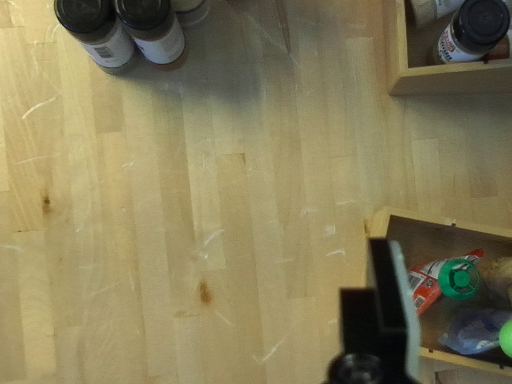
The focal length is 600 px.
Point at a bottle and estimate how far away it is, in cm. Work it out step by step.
Location: (82, 7)
Edges: (75, 38), (116, 16)
Apparent span = sqrt((116 - 75)^2 + (38 - 16)^2) = 47 px
Real span: about 3.8 cm
Distance = focal length * real span / apparent span = 600 * 3.8 / 47 = 48.5 cm
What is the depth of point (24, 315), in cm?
57.5
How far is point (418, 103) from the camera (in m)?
0.61
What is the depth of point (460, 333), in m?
0.57
